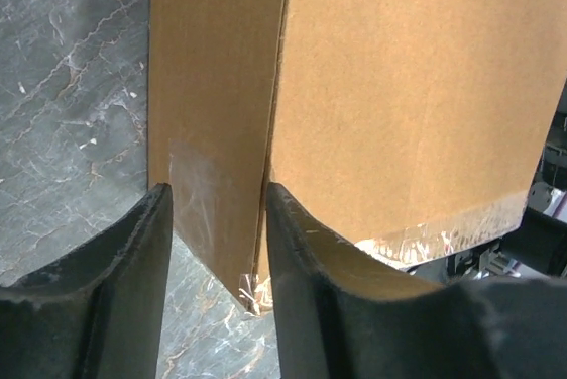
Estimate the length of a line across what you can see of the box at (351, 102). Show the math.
Physical size ≈ 21.4 cm
Edges: (149, 102), (557, 102)
Size in pixels = 557 - 149 = 408 px
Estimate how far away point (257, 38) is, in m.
0.140
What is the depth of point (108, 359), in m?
0.065
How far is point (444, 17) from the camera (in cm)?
16.6
